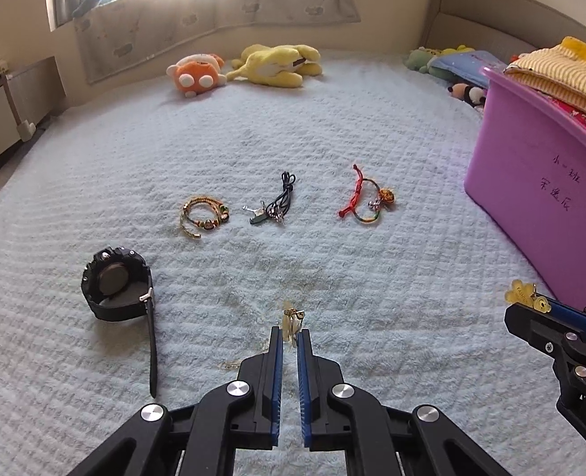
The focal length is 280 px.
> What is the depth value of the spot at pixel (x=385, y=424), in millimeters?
56 millimeters
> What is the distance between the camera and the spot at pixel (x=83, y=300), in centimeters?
21.1 centimeters
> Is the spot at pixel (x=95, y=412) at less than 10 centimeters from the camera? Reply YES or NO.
NO
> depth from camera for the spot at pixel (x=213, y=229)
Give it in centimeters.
27.3 centimeters
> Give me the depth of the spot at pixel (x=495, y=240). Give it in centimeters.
27.5 centimeters
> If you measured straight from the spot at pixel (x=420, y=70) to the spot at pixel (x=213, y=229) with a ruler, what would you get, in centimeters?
115.6 centimeters
